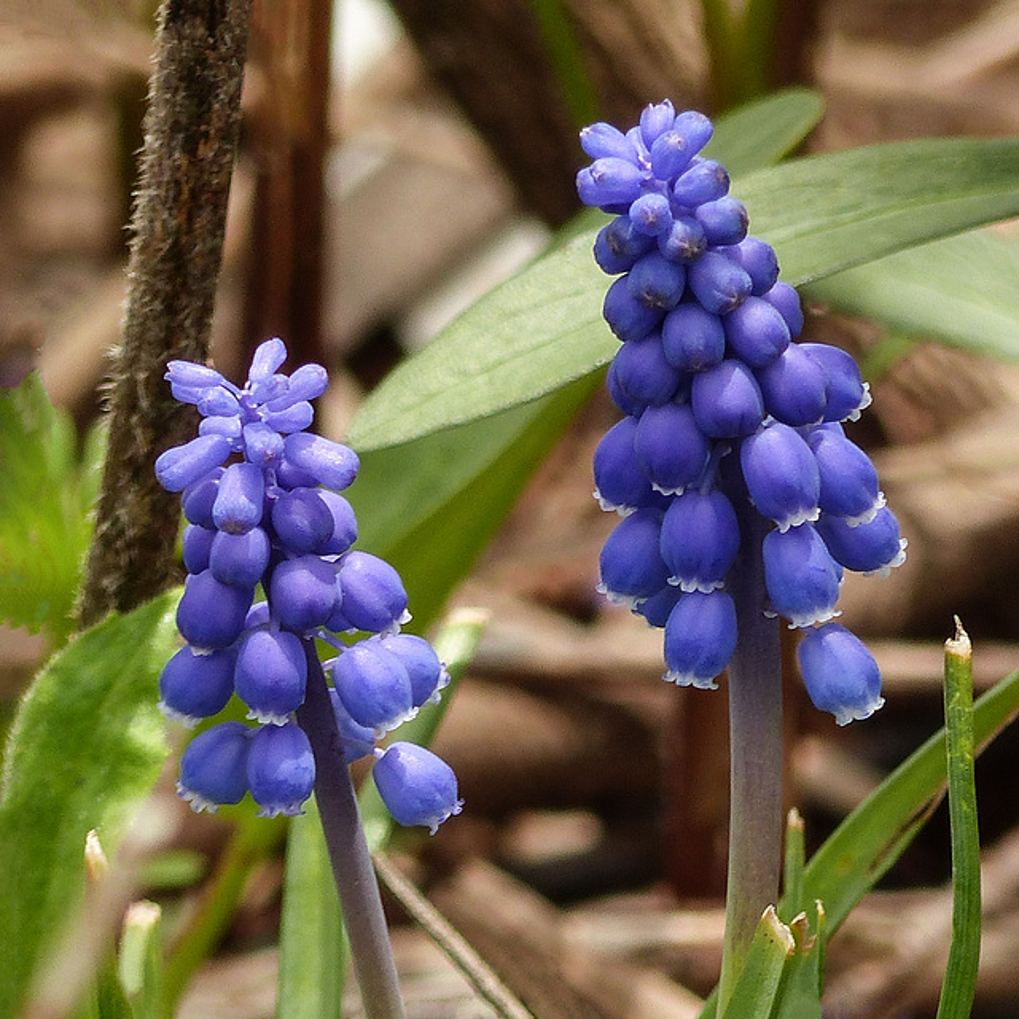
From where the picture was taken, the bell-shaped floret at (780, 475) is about 11.3 cm away.
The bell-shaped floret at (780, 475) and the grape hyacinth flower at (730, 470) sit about 0.7 cm from each other.
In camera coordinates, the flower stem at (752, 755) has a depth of 12.2 cm.
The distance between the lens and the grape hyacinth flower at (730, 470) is 12.0 cm.
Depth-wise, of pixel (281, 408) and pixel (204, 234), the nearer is pixel (281, 408).
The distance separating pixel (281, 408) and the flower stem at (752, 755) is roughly 3.2 cm.
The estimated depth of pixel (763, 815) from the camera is 12.3 cm.
